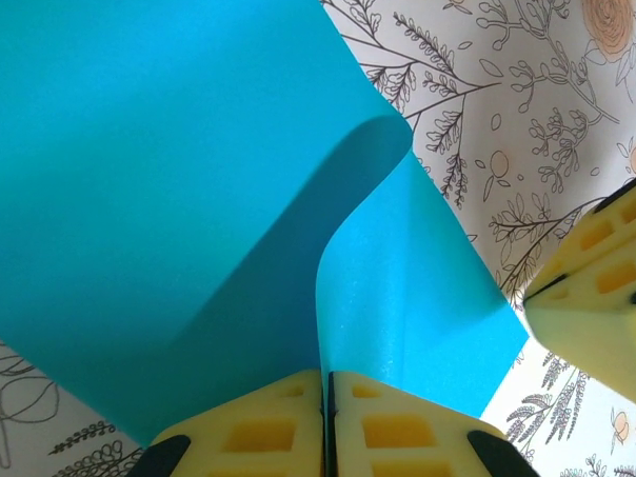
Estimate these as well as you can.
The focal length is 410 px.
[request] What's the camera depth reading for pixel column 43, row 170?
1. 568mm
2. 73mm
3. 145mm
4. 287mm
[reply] 2
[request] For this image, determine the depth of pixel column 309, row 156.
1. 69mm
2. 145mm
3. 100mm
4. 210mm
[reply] 3
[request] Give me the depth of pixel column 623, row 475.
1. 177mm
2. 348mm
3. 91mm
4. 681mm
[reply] 1
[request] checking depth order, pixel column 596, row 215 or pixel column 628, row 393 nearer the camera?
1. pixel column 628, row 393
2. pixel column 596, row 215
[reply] 1
